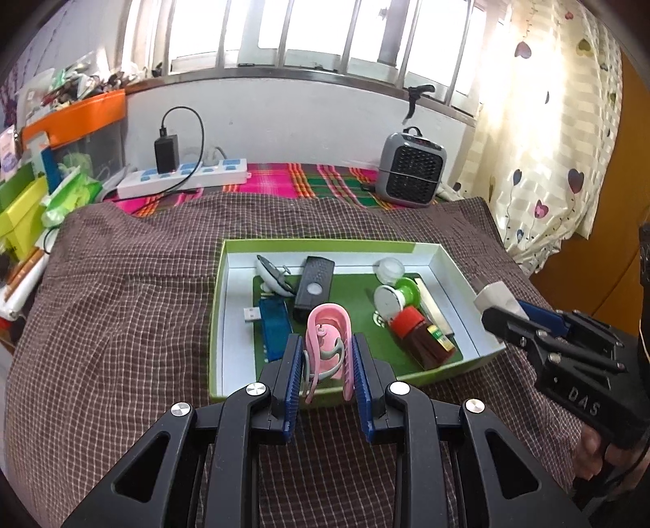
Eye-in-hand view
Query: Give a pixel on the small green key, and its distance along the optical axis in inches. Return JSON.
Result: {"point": null, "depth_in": null}
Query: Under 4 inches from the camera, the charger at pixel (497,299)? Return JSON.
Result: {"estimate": false}
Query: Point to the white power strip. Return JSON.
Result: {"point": [182, 174]}
